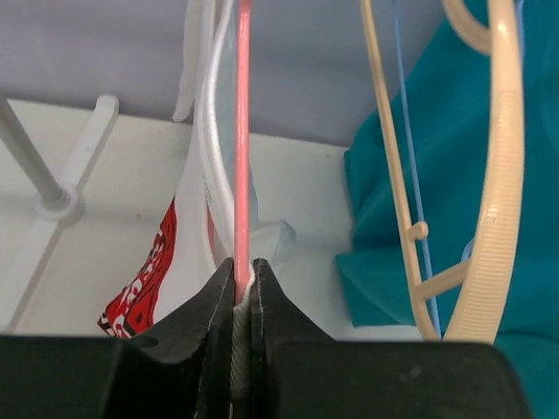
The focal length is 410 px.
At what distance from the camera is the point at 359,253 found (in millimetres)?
539

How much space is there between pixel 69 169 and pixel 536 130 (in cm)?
54.1

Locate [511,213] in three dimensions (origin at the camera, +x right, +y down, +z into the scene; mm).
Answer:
(94, 2, 169)

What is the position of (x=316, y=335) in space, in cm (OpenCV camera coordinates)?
(0.7, 2.5, 7.9)

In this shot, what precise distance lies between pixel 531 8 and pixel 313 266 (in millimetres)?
371

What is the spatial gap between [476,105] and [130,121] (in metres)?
0.485

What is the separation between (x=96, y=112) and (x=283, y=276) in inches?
14.50

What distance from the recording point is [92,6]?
0.487m

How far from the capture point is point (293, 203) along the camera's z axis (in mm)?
613

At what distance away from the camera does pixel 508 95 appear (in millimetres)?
175

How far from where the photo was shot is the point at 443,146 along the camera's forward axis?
40.8 centimetres

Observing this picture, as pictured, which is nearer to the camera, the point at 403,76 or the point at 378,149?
the point at 403,76

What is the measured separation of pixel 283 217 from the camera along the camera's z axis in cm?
60.0

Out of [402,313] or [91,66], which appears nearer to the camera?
[402,313]

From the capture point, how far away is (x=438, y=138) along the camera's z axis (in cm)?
41.9

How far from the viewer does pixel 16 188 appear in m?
0.552

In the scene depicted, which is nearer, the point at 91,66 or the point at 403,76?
the point at 403,76

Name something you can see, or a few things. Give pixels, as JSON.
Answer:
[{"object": "hanger", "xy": [240, 123]}]
